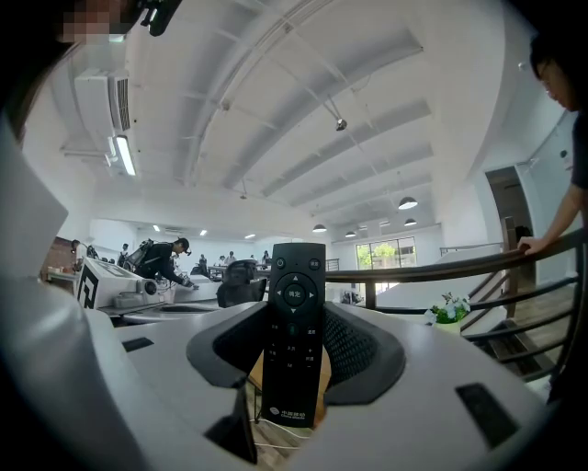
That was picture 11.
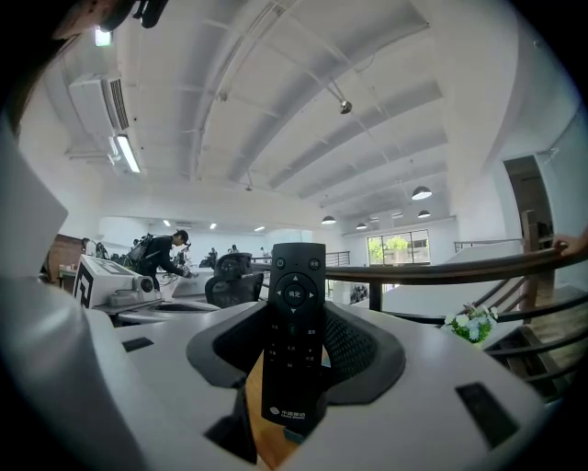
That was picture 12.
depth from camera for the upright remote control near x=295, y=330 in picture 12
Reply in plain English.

Around 0.09 m.

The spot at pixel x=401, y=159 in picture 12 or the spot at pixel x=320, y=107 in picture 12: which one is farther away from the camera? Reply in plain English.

The spot at pixel x=401, y=159 in picture 12 is the more distant one.

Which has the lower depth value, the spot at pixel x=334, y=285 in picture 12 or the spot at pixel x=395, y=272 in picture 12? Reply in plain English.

Going with the spot at pixel x=395, y=272 in picture 12.

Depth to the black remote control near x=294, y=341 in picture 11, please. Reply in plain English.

Maybe 0.09 m.

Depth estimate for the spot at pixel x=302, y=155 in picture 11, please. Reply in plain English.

That's 3.31 m.

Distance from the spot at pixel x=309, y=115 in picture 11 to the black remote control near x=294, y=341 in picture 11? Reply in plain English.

My estimate is 2.92 m.

